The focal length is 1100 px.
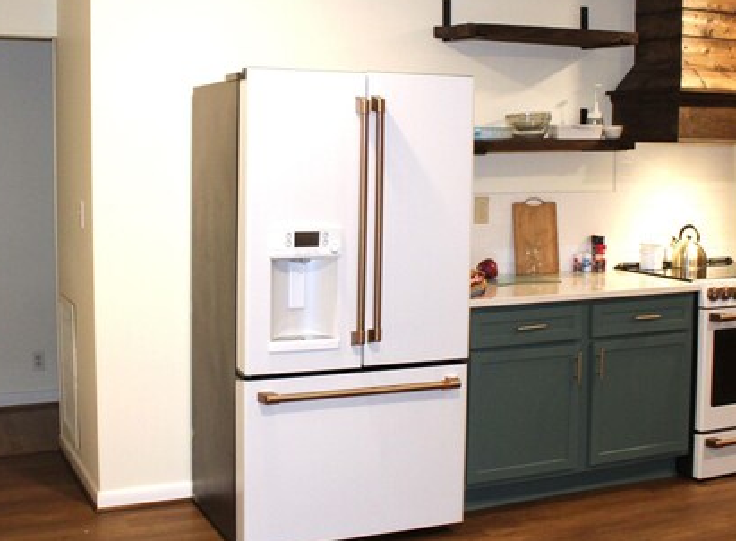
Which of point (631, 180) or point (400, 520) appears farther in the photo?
point (631, 180)

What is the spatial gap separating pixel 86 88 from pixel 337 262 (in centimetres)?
135

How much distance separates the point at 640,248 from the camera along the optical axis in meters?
5.45

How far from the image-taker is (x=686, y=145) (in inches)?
222

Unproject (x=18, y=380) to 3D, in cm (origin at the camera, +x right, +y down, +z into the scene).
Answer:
(-198, 62, 630)

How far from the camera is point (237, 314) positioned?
398 centimetres

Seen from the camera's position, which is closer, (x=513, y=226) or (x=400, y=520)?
(x=400, y=520)

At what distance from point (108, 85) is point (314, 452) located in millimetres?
1685

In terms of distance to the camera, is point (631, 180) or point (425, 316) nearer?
point (425, 316)

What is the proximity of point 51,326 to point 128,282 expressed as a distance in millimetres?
2005

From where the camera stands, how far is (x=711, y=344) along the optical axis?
4.94m

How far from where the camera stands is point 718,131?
16.9 feet

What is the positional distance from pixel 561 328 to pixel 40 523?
225 centimetres

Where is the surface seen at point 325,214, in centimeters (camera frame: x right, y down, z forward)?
(-15, -20, 396)

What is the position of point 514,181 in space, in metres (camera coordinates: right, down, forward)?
(0.70, -0.42, 5.18)

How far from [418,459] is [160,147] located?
164cm

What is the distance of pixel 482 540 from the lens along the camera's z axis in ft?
14.1

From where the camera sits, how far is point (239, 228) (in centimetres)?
395

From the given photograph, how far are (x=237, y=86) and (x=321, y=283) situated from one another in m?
0.78

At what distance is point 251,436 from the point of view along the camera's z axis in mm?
3965

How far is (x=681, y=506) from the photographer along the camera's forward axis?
4.70 meters
